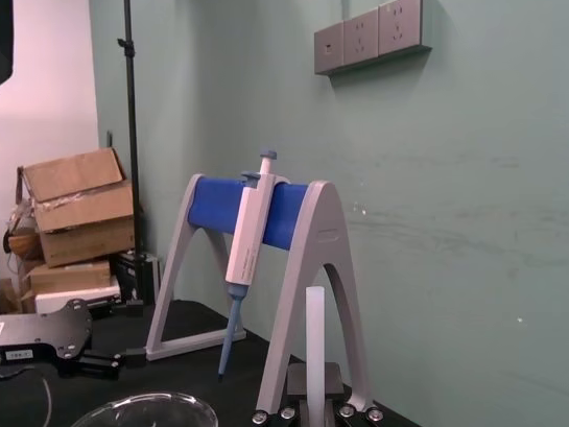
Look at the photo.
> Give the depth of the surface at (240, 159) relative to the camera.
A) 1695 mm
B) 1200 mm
B) 1200 mm
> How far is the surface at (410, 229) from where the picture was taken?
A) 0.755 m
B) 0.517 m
A) 0.755 m
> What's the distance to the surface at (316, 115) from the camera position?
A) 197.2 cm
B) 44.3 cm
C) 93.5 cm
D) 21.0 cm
C) 93.5 cm
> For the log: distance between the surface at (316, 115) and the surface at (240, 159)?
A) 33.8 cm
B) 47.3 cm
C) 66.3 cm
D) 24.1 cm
A) 33.8 cm
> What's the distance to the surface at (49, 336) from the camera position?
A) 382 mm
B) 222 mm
A) 382 mm
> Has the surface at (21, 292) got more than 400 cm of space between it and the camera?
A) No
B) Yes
A) No
